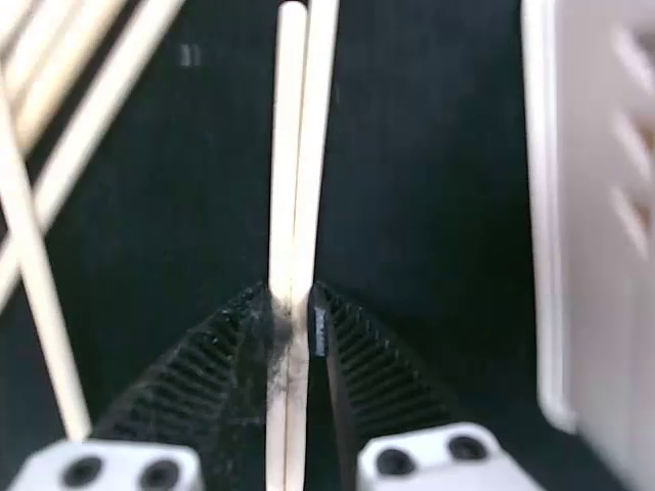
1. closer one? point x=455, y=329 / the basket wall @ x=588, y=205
basket wall @ x=588, y=205
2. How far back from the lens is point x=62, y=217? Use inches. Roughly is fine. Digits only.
5
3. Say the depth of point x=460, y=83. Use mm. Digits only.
112
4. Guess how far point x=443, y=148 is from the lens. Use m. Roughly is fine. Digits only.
0.12
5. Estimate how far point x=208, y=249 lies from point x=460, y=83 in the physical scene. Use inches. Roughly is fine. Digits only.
3
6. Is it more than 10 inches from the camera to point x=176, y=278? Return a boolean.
false
